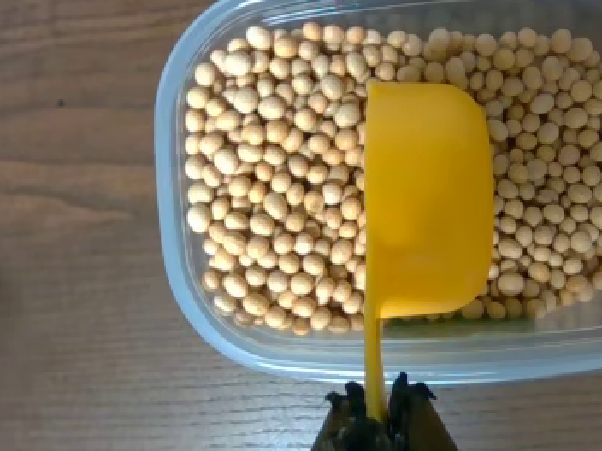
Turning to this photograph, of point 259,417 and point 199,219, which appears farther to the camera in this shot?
point 259,417

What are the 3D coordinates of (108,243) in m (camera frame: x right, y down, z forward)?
(-0.084, 0.008, 0.257)

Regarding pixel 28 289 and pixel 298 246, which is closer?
pixel 298 246

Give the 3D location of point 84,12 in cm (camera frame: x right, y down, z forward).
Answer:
(-9.5, -9.4, 25.9)

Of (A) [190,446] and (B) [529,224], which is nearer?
(B) [529,224]

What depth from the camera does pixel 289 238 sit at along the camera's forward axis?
167 mm

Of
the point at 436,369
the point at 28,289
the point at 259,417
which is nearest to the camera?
the point at 436,369

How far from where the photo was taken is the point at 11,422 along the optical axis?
0.269 meters

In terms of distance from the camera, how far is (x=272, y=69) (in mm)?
168

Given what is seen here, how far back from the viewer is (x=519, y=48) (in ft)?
0.572

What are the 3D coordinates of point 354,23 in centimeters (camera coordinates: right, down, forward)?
(1.7, -6.1, 16.8)

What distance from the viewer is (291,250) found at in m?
0.167

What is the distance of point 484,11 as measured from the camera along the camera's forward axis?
16.5cm

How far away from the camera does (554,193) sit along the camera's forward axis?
0.562ft

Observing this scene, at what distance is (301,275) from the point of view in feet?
0.543

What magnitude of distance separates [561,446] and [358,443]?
0.173m

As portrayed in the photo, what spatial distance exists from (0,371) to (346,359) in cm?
18.9

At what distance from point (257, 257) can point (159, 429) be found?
0.128 metres

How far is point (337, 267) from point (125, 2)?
0.165 meters

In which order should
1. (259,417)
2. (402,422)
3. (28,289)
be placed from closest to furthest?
(402,422) → (259,417) → (28,289)

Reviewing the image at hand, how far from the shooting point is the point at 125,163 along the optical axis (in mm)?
254

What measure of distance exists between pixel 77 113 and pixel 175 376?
0.125m

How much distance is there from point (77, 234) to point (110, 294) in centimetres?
3.1
